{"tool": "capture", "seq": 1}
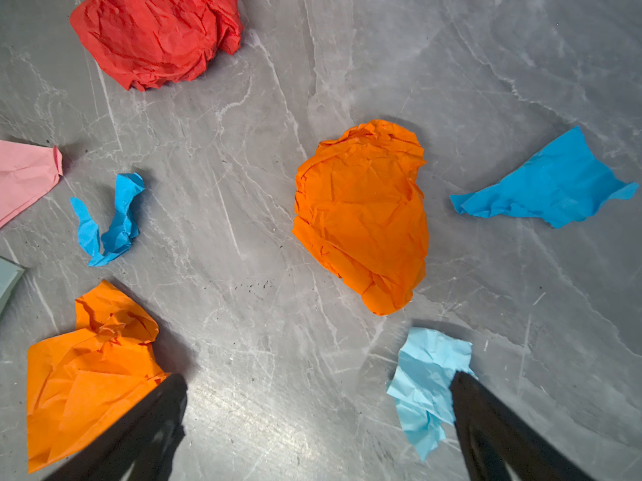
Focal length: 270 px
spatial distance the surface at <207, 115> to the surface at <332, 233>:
137 mm
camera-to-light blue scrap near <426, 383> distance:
171 mm
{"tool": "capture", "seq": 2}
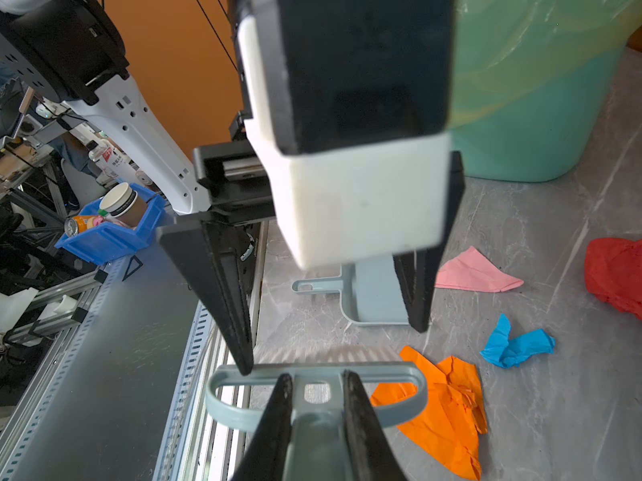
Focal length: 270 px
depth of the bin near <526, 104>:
305 mm
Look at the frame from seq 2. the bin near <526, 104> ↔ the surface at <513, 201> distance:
131 mm
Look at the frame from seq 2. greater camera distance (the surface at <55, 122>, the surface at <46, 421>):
the surface at <55, 122>
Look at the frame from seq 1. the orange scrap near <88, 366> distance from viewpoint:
178 mm
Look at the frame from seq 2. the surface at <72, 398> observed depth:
518 mm
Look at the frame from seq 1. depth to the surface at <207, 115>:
211 mm
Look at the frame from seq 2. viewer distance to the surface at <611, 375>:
254 mm
